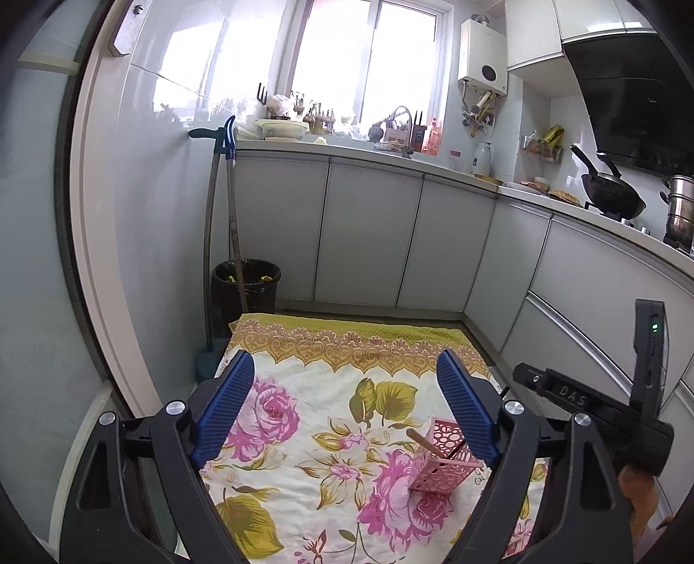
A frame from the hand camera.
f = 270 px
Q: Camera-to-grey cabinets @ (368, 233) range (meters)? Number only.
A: 1.122
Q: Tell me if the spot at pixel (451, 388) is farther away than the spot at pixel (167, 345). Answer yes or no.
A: No
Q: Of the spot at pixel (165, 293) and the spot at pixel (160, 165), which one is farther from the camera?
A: spot at pixel (165, 293)
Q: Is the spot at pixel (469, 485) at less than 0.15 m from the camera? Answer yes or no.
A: No
